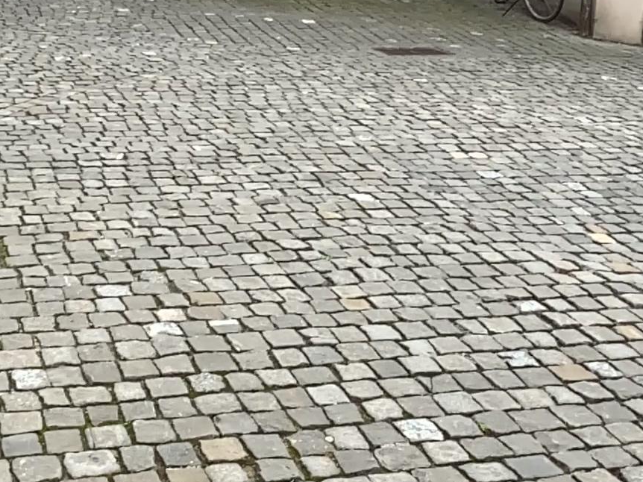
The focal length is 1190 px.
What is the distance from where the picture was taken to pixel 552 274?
424 cm

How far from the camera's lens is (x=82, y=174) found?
16.2ft

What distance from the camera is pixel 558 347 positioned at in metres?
3.60

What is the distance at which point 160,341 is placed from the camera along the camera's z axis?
133 inches

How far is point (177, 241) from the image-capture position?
424cm

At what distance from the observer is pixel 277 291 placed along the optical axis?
12.6 ft

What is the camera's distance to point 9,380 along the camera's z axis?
3.07 m

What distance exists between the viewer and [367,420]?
9.95 feet
